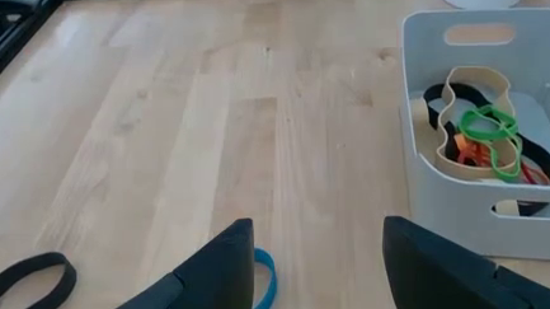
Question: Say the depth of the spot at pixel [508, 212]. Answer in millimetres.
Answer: 248 millimetres.

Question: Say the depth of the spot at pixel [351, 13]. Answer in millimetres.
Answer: 519 millimetres.

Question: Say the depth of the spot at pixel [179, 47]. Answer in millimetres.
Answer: 500 millimetres.

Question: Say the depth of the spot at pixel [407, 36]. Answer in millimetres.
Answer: 351 millimetres.

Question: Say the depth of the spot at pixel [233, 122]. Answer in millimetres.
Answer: 391 millimetres.

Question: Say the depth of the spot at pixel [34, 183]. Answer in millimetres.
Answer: 358 millimetres.

